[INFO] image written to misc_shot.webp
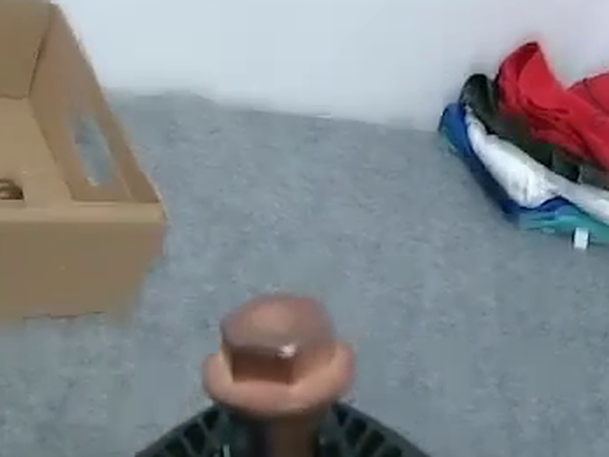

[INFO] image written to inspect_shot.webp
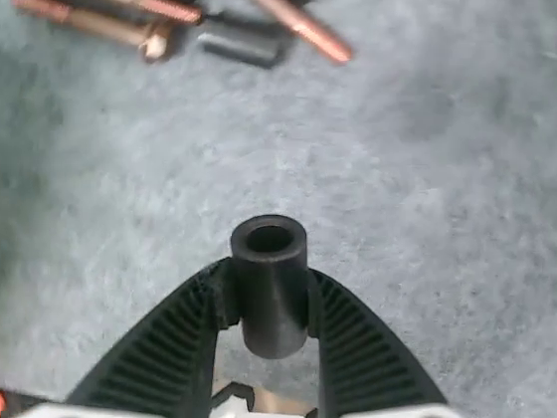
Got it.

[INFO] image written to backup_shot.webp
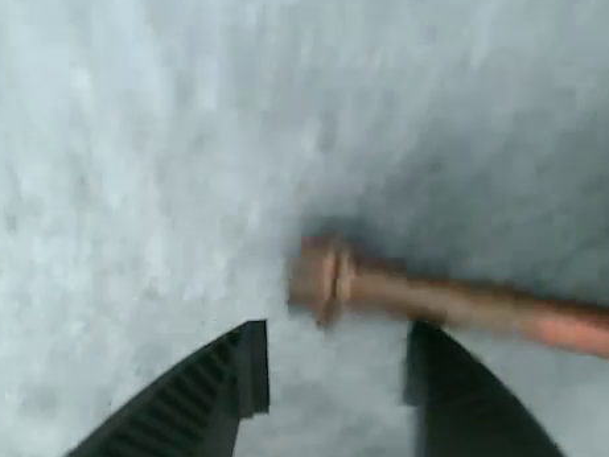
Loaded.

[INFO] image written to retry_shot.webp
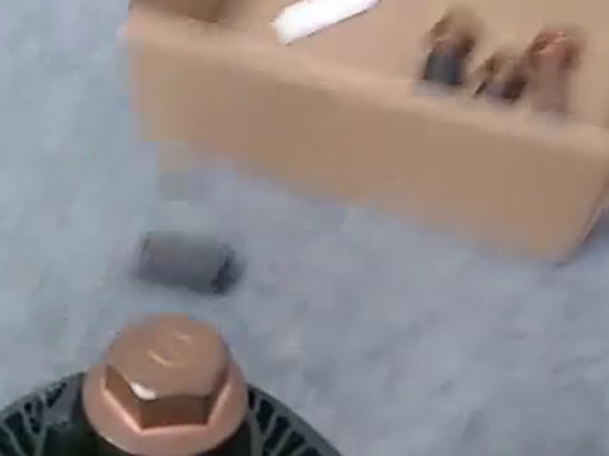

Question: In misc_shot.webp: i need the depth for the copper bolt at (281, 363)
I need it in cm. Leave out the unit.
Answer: 11.6

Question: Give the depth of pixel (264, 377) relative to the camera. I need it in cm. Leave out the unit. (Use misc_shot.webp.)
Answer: 11.7

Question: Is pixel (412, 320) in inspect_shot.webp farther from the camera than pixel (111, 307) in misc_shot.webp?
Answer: no

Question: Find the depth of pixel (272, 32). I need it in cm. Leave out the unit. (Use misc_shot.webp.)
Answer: 57.8

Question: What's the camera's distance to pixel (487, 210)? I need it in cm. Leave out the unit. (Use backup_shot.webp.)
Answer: 11.4

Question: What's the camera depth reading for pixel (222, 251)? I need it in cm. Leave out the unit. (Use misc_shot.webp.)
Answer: 46.2

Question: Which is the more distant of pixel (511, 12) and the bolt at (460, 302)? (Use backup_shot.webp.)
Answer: bolt at (460, 302)

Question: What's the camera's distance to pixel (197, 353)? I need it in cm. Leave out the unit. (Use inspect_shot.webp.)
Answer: 9.7

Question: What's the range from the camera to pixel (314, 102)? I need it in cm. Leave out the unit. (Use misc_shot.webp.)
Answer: 64.5

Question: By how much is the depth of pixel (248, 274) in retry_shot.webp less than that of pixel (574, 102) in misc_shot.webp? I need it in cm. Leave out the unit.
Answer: 36.3

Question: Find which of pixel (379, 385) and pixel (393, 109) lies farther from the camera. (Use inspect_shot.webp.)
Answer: pixel (393, 109)

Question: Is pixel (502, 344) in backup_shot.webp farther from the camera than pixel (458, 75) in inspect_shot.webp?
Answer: no

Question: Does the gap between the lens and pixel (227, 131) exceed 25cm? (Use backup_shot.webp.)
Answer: no

